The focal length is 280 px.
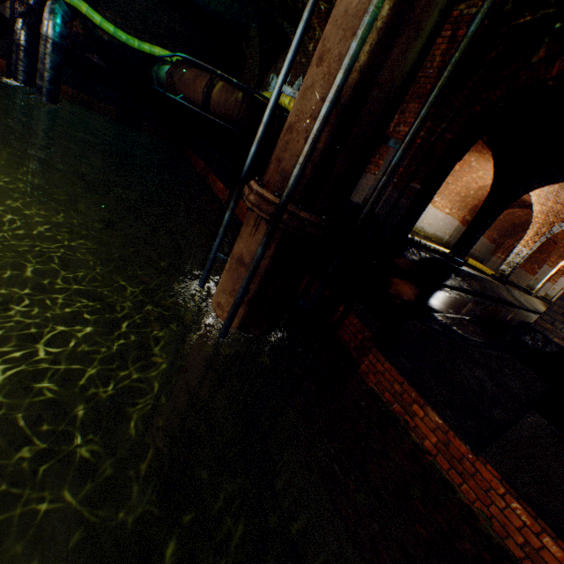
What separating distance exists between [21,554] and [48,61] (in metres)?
13.5

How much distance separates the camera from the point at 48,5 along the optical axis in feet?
30.9

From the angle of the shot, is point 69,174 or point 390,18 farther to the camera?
point 69,174

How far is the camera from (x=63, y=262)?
372 inches

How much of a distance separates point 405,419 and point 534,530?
4.34ft

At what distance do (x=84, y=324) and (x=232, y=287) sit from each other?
6.54m

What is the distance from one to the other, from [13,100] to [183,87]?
8.72 meters

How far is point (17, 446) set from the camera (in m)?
5.01

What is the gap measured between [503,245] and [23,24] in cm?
2932

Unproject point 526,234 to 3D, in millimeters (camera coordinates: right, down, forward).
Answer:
(10975, -2116, 12656)

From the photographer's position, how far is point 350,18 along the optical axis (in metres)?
2.45

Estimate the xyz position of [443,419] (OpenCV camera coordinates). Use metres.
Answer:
(1.78, 1.51, 3.11)

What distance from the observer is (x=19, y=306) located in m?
7.48

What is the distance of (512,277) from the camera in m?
21.3

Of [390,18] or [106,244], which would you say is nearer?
[390,18]

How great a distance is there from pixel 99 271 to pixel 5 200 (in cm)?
556

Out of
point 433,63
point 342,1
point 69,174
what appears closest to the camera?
point 342,1

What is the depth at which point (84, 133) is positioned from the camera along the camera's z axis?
44.1 ft

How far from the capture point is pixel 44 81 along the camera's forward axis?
32.6ft

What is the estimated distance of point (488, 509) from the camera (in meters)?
2.77

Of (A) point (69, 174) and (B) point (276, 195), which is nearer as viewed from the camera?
(B) point (276, 195)

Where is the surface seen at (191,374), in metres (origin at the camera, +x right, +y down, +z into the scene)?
(-1.32, 1.35, 4.13)

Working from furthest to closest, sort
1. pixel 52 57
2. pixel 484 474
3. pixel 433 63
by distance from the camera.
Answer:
pixel 52 57
pixel 433 63
pixel 484 474
